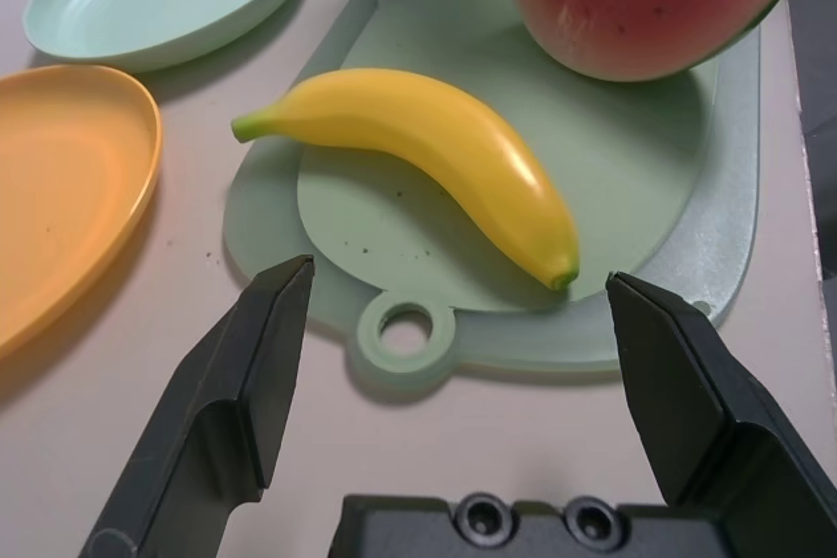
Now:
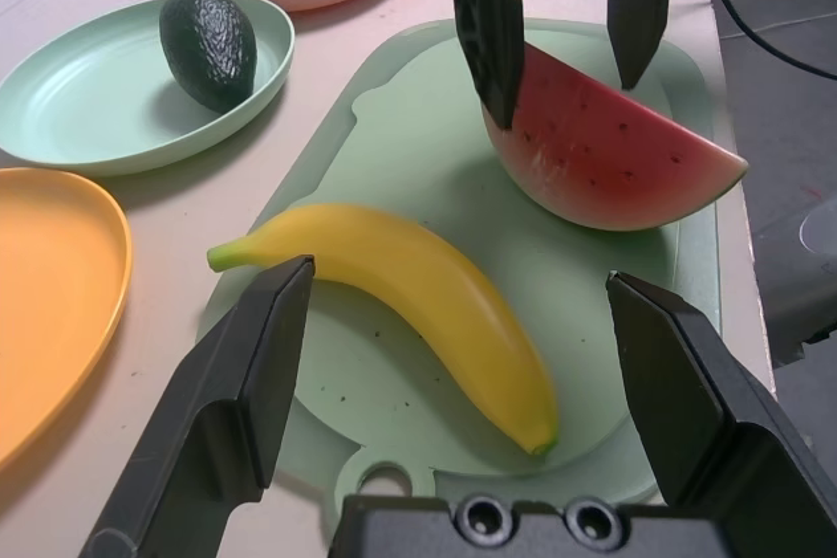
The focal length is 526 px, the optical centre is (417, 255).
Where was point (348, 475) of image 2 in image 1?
[369, 317]
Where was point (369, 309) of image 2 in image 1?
[391, 171]
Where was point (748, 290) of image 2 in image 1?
[791, 137]
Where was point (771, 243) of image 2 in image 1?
[830, 139]
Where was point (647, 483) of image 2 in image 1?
hidden
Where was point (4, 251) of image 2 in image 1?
[48, 143]
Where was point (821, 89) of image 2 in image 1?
out of view
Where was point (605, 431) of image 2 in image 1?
[629, 270]
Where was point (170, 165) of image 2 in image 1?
[197, 59]
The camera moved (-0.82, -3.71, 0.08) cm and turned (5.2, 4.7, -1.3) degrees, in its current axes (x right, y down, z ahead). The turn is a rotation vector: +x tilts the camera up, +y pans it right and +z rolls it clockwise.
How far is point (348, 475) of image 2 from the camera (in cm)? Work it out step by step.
Same point in image 1: (369, 317)
Lens distortion: small
With the camera's turn undone = (369, 317) rotated by (-5.2, -4.7, 1.3) degrees = (322, 365)
Parallax in y = 365 − 475 = -110 px
Pixels from centre = 365 − 255 = 110 px
Depth = (focal length × move down − pixels from centre × move ahead) ÷ parallax = (526 × (-3.71) − 110 × 0.08) ÷ (-110) = (-1951.46 − 8.8) ÷ (-110) = -1960.26 ÷ (-110) = 17.8 cm
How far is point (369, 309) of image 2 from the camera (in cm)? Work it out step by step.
Same point in image 1: (391, 171)
Lens distortion: small
With the camera's turn undone = (391, 171) rotated by (-5.2, -4.7, 1.3) degrees = (349, 218)
Parallax in y = 218 − 309 = -91 px
Pixels from centre = 218 − 255 = -37 px
Depth = (focal length × move down − pixels from centre × move ahead) ÷ parallax = (526 × (-3.71) − (-37) × 0.08) ÷ (-91) = (-1951.46 − (-2.96)) ÷ (-91) = -1948.5 ÷ (-91) = 21.4 cm
